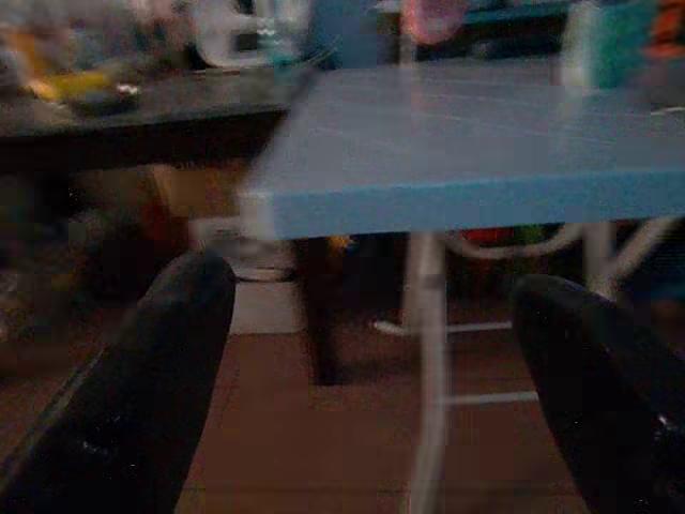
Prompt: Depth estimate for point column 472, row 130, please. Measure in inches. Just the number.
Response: 18.3

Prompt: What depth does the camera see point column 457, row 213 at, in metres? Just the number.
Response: 0.343

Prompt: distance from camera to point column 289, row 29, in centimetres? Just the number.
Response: 102.4

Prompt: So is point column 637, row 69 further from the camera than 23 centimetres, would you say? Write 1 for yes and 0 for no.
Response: 1

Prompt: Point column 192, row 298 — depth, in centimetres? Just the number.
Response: 7.9

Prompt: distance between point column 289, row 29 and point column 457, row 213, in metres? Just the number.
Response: 0.872

